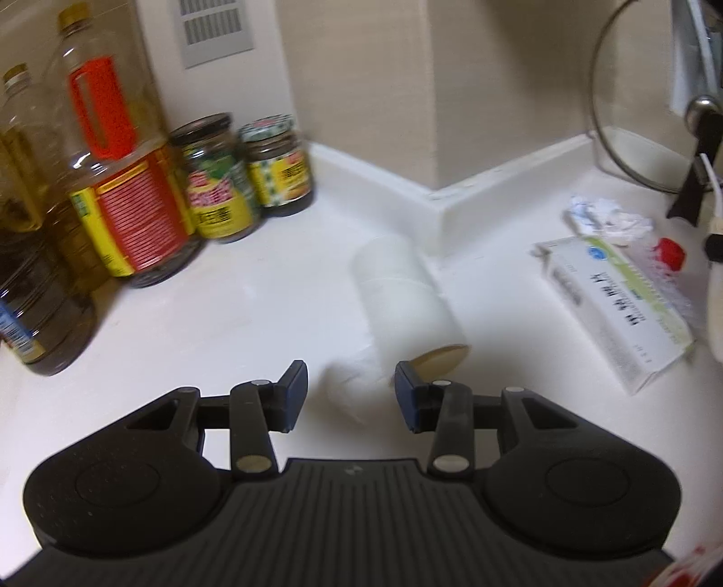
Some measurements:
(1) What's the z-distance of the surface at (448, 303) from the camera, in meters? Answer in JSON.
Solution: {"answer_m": 0.229}
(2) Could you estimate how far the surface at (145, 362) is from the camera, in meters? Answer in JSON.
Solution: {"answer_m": 0.222}
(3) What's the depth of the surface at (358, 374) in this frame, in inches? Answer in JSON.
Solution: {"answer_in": 7.8}
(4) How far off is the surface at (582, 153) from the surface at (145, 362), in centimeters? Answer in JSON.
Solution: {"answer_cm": 51.7}
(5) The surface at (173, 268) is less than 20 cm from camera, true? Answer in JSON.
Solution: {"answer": false}
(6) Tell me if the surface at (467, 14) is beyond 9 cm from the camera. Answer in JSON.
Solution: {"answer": true}
